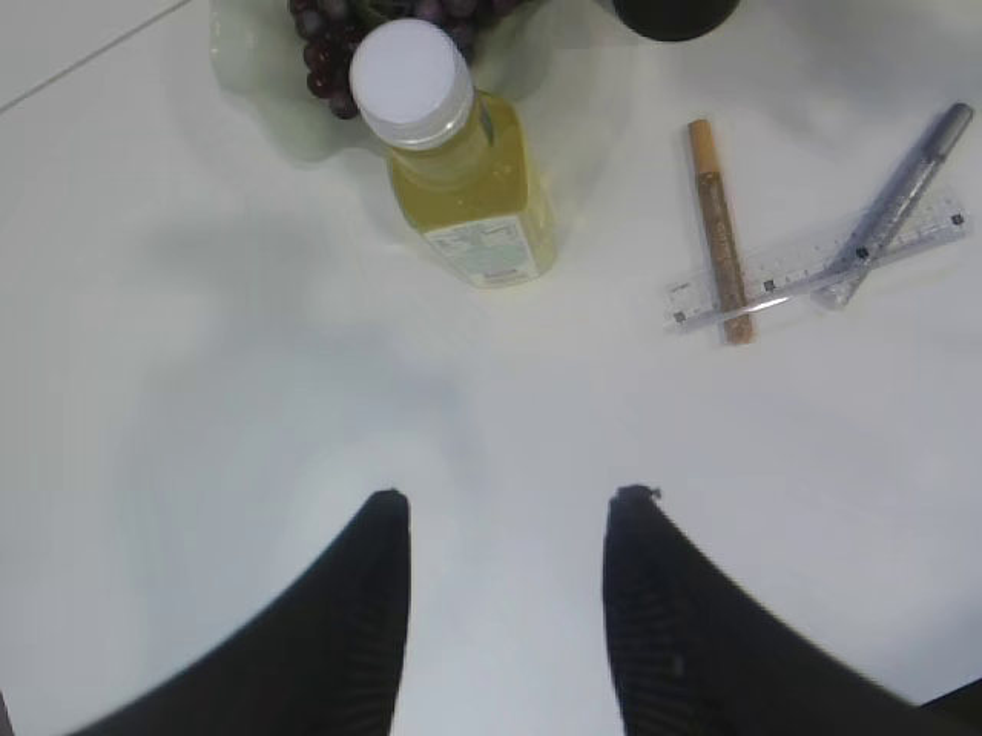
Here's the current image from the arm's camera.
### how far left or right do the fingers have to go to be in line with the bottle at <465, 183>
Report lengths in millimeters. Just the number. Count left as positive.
+14

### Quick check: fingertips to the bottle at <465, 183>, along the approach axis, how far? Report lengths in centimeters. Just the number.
20.6

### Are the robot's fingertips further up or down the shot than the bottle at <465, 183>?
down

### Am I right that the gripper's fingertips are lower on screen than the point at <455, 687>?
no

